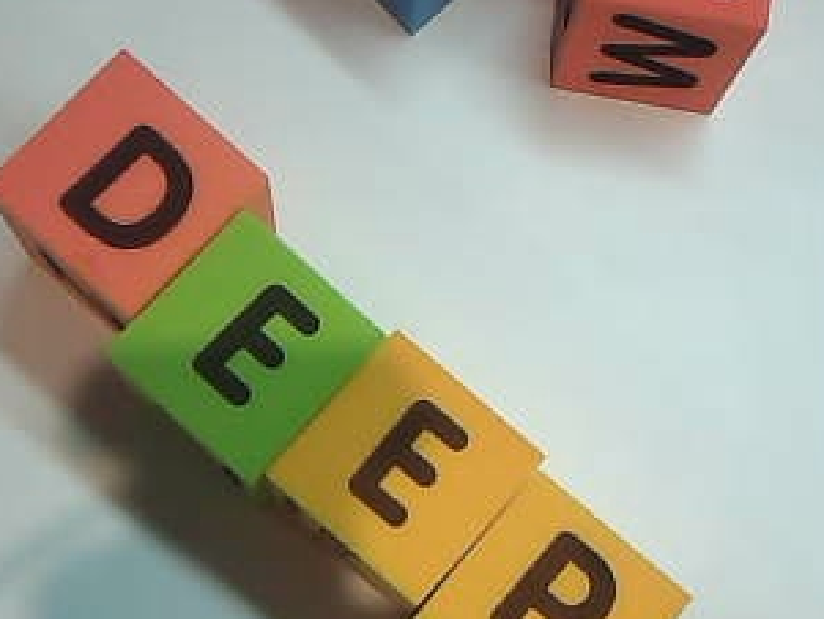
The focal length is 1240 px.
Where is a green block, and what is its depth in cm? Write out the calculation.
Position in the image: (245, 343)
Edges: (178, 420), (315, 272)
Size in the image = sqrt((315 - 178)^2 + (420 - 272)^2) = 202 px
Physical size: about 5.1 cm
Distance from the camera = focal length * physical size / size in the image = 1240 * 5.1 / 202 = 31.3 cm
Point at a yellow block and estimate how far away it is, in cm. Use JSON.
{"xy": [548, 612], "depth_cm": 30.4}
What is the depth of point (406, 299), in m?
0.365
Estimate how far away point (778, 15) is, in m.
0.390
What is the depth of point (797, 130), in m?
0.384
